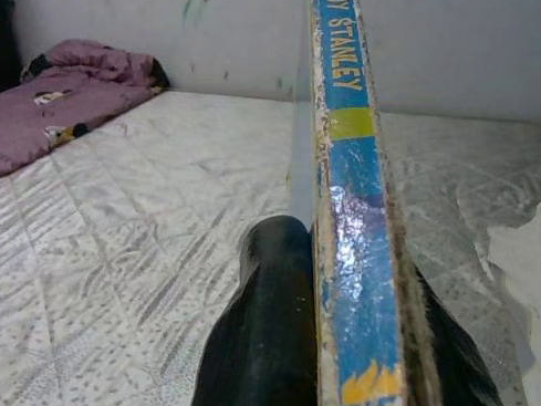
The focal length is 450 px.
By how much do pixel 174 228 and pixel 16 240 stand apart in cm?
26.6

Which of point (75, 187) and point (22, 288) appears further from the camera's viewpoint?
point (75, 187)

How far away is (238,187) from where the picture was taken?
3.111ft

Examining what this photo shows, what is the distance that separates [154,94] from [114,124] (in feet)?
0.858

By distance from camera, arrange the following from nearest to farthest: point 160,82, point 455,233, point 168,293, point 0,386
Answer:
point 0,386
point 168,293
point 455,233
point 160,82

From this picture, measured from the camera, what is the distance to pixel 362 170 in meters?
0.069

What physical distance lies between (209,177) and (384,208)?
938 millimetres

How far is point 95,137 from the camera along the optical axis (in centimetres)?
119.2

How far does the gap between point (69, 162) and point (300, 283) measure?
1098 mm

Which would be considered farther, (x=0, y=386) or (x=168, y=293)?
(x=168, y=293)

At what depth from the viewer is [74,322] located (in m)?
0.615

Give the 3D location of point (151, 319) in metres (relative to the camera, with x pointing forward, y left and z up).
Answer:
(0.618, 0.164, -0.160)

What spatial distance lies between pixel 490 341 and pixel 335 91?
24.18 inches

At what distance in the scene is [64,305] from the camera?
0.645 m

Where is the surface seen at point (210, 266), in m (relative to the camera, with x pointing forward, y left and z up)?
(0.718, 0.095, -0.101)

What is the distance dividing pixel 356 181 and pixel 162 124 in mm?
1265

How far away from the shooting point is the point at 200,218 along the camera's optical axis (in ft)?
2.771

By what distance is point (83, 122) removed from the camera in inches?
48.12

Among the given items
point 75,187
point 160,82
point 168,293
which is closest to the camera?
point 168,293

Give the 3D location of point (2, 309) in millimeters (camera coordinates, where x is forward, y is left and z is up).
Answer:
(642, 375, -150)

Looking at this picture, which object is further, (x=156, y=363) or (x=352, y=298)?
(x=156, y=363)

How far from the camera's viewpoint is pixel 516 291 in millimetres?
571

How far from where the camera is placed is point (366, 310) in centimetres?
5.9
